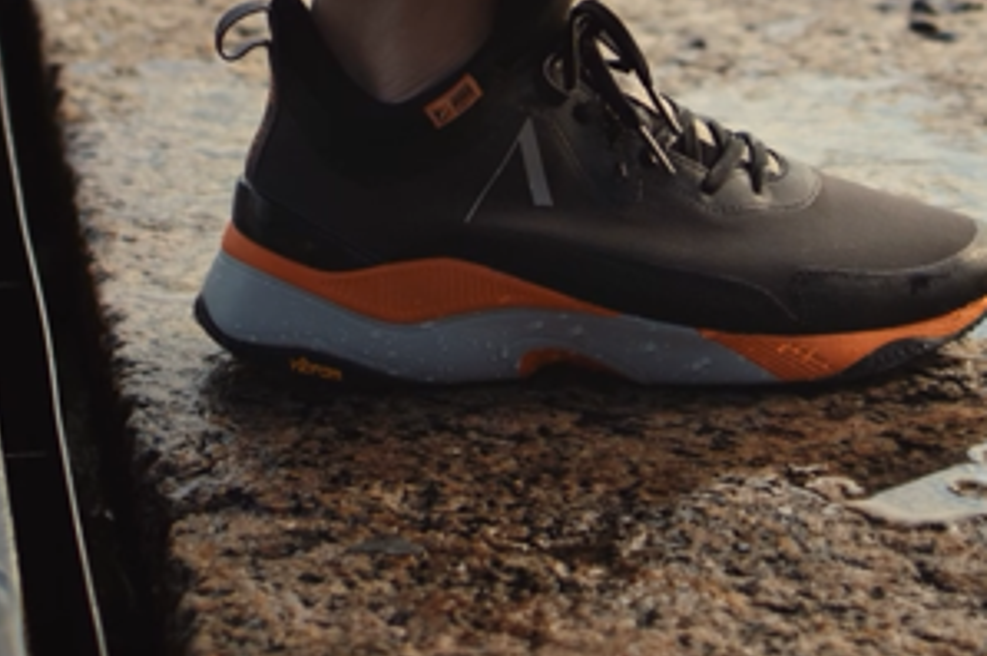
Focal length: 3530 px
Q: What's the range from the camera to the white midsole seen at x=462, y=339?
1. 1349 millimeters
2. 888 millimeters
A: 1
